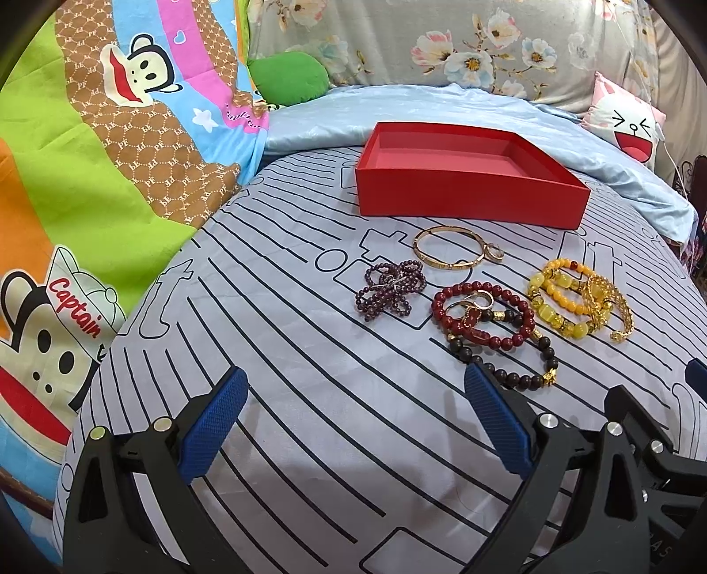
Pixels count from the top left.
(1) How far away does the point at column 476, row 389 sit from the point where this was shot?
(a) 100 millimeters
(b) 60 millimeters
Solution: (a)
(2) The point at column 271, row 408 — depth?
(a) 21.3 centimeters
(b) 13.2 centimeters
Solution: (b)
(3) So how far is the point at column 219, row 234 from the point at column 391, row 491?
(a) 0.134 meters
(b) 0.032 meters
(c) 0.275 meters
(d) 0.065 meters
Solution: (c)
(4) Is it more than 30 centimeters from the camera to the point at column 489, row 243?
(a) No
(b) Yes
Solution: (a)
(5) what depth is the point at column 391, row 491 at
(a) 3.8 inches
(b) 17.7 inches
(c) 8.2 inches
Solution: (a)
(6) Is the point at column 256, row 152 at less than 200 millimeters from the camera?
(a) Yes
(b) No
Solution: (b)
